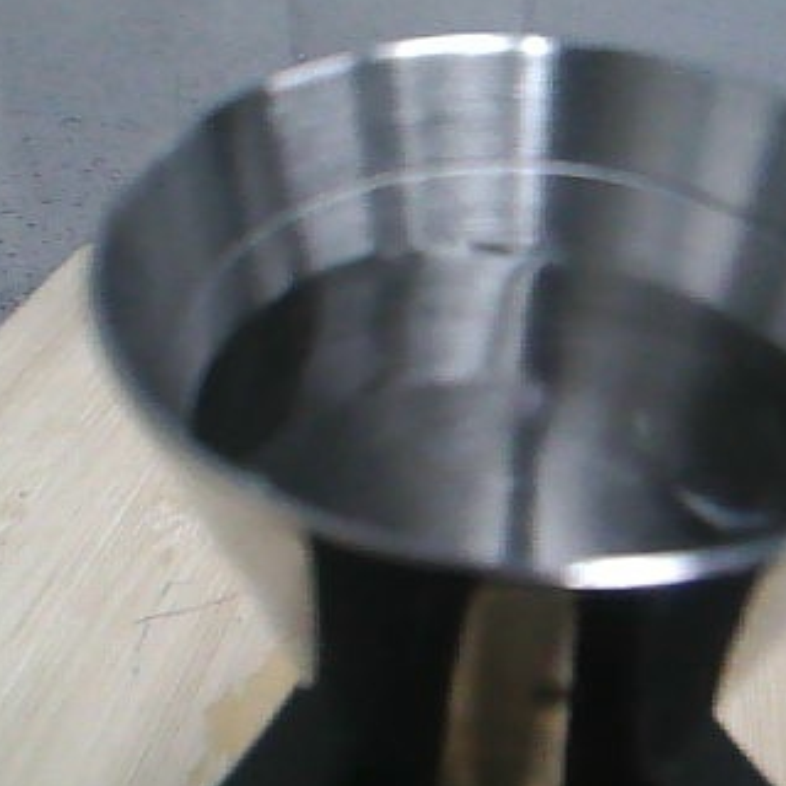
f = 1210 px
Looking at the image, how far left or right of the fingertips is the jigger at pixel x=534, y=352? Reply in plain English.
Roughly 0.3 centimeters to the right.

